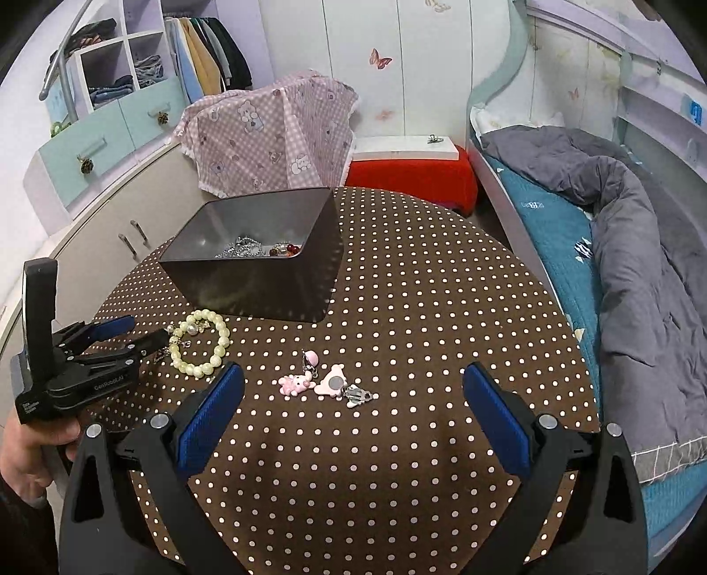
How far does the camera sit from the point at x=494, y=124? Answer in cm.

About 110.6 cm.

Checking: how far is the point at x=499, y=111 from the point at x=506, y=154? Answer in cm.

That's roughly 48.5 cm.

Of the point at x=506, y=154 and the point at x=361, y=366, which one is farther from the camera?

The point at x=506, y=154 sits farther back.

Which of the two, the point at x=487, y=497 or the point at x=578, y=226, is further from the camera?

The point at x=578, y=226, I'd say.

